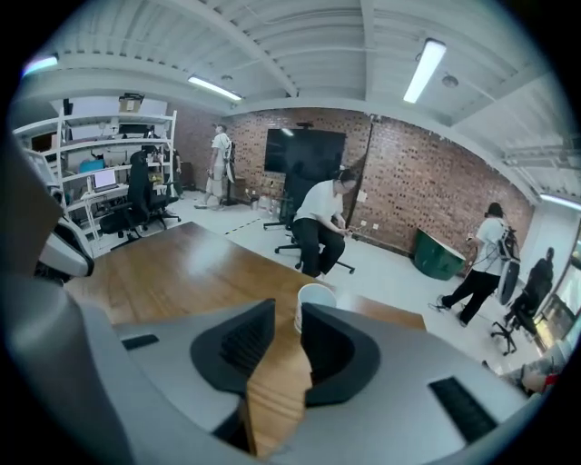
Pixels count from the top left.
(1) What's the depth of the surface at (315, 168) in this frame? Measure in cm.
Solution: about 160.7 cm
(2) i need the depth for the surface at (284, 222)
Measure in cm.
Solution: about 259.3 cm
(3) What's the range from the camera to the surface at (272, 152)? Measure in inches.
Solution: about 80.4 in
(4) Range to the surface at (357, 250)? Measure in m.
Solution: about 2.241 m
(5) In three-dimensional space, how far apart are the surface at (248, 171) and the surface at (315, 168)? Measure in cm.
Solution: about 233.5 cm
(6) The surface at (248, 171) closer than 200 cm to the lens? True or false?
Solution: false
